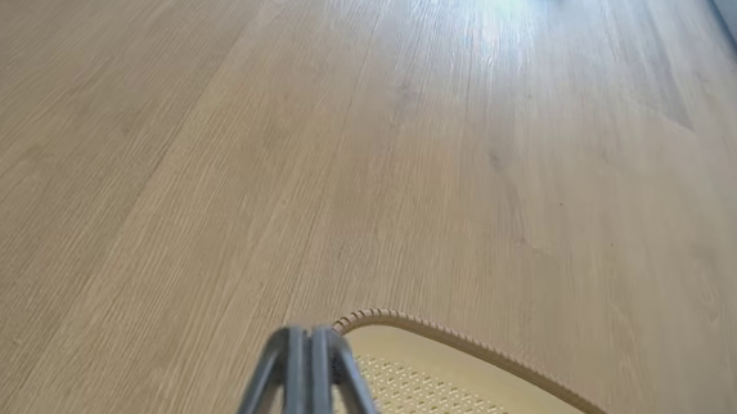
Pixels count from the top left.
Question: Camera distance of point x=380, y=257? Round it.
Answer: Around 75cm

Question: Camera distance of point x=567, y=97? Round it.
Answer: Around 124cm

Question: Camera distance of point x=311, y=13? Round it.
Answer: Around 106cm

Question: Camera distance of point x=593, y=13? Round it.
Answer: Around 159cm

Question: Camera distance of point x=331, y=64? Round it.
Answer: Around 98cm

